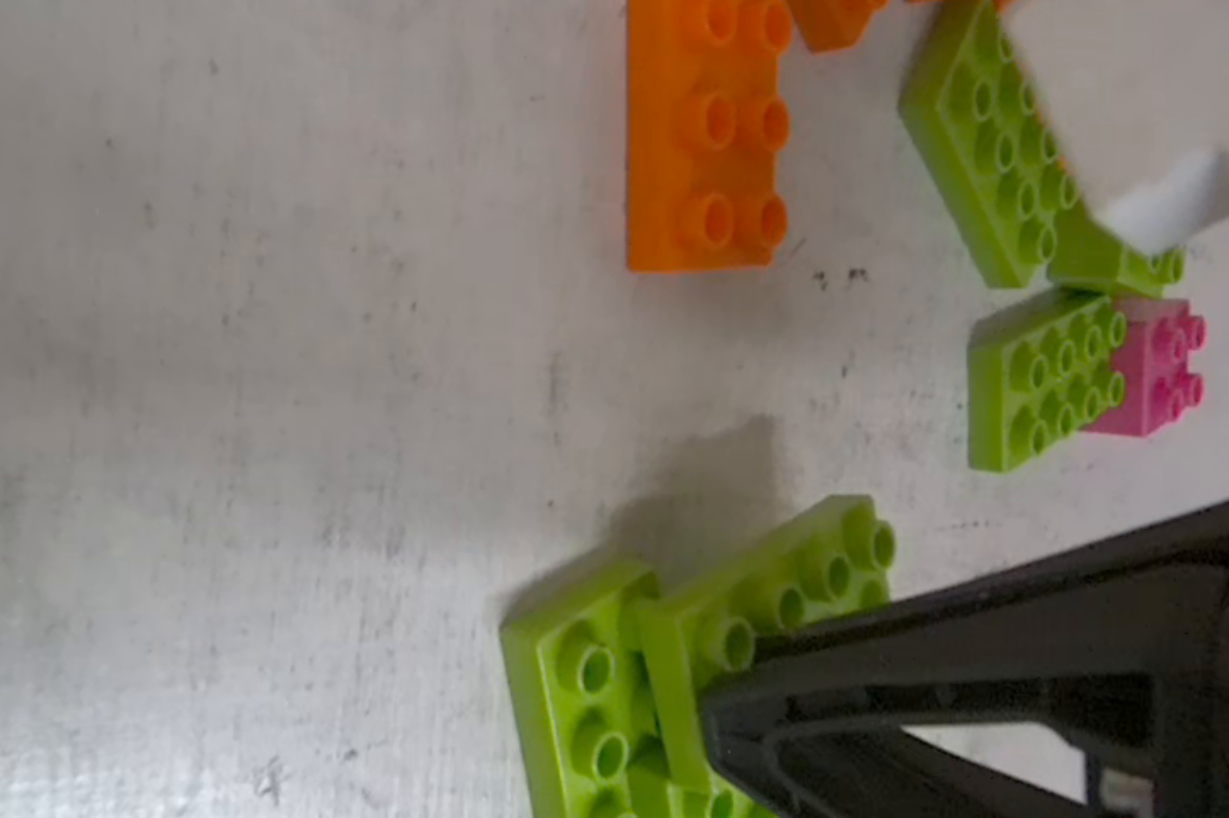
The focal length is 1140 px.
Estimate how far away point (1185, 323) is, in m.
0.323
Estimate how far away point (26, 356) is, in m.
0.139
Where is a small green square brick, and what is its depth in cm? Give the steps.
Location: (1042, 385)
Edge pixels: (1044, 450), (1047, 297)
Size in the image = √((1047 - 1044)² + (450 - 297)²) = 153 px
Real size ≈ 4.0 cm
Depth = focal length · real size / size in the image = 1140 · 4.0 / 153 = 29.8 cm
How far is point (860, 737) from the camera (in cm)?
19.0
